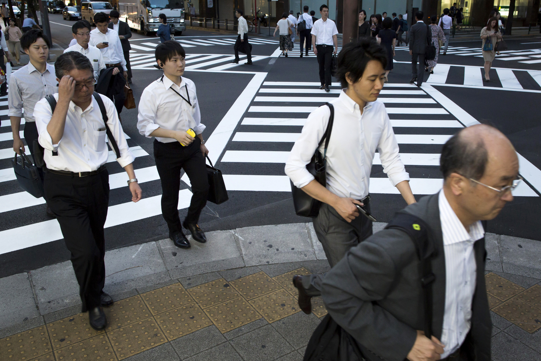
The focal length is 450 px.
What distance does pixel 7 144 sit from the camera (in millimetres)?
8477

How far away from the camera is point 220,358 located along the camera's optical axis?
2.96m

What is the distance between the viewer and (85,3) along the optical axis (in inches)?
1463

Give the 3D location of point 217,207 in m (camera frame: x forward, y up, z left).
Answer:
(5.71, -0.34, 0.66)

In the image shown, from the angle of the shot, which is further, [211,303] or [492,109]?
[492,109]

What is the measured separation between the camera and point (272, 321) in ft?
11.0

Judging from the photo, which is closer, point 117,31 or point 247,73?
point 117,31

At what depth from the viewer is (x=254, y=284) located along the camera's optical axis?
383cm

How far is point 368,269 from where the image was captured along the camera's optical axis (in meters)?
1.50

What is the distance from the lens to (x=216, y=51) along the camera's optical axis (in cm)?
2173

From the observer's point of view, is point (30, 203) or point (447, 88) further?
point (447, 88)

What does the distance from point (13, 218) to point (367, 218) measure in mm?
4672

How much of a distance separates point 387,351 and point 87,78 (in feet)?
8.46

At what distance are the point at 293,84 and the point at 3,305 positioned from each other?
11.3 meters

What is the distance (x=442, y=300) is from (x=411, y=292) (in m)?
0.12

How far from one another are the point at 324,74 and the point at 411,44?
2.55 meters

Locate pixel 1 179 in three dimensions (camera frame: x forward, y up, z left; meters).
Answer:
(6.81, 0.01, 4.03)

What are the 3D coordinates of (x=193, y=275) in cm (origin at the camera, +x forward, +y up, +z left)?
(396, -83, 67)

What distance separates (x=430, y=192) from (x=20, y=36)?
17.8m

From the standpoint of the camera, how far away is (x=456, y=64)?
17734 millimetres

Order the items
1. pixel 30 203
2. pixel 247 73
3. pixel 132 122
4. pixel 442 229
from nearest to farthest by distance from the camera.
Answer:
1. pixel 442 229
2. pixel 30 203
3. pixel 132 122
4. pixel 247 73

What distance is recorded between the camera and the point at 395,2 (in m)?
34.5

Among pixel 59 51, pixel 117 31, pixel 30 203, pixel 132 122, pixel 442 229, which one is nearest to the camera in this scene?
pixel 442 229
